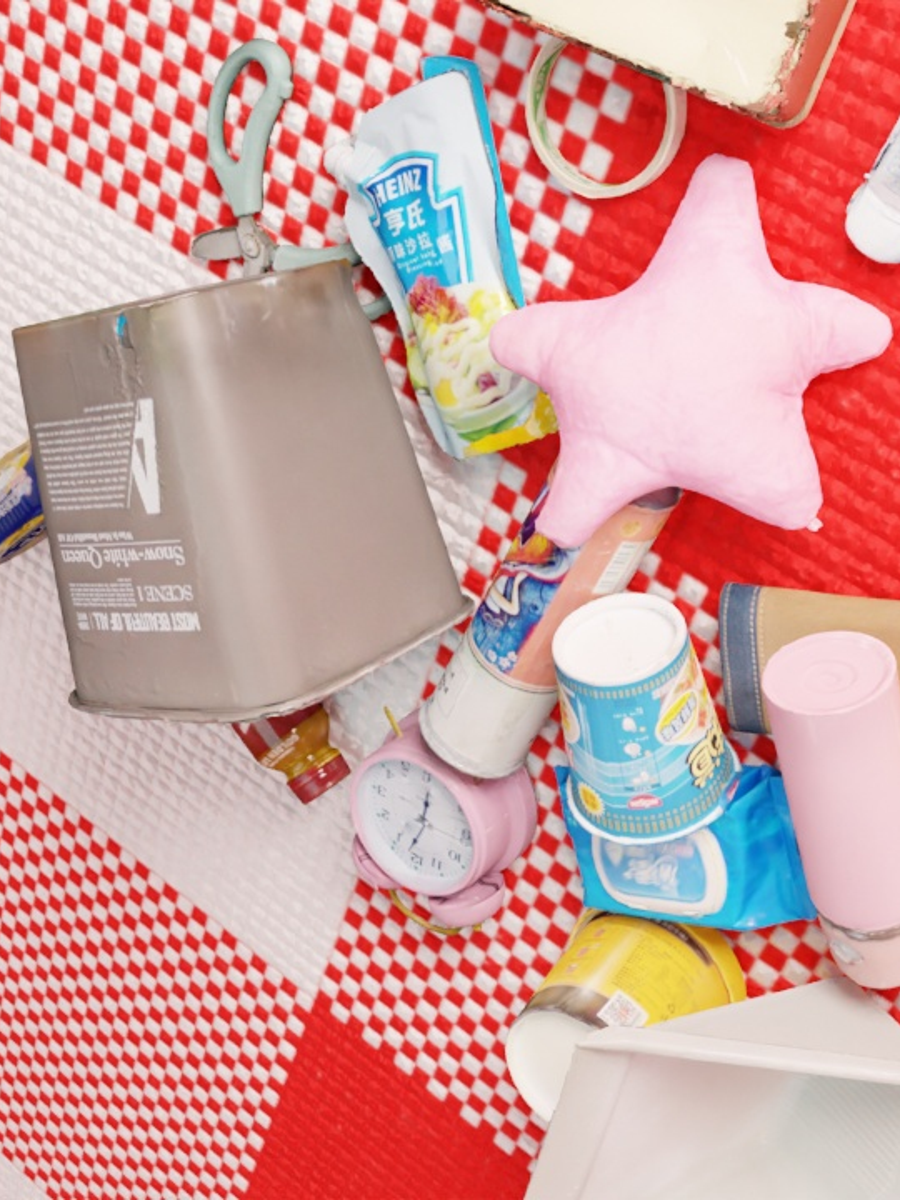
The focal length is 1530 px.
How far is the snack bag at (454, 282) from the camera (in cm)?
81.5
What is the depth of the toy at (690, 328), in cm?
74.3
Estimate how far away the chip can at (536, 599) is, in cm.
86.0
